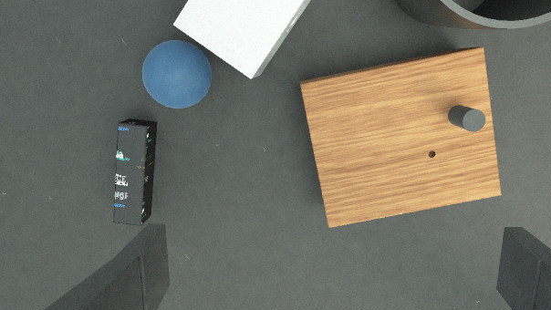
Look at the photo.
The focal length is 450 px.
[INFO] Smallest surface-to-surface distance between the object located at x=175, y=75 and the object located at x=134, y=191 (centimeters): 1.8
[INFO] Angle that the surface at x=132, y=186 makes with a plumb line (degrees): 90
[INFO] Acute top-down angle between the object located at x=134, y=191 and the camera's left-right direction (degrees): 83
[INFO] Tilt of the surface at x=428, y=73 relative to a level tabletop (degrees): 0
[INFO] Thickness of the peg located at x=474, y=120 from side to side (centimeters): 1.2
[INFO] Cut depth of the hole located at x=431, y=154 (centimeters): 0.5
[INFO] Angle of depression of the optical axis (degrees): 78
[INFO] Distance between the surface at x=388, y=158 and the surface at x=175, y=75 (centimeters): 13.7
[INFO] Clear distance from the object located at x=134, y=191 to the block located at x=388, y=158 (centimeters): 10.3
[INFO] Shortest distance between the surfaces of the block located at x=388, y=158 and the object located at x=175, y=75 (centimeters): 5.7
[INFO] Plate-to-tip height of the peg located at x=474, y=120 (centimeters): 2.4
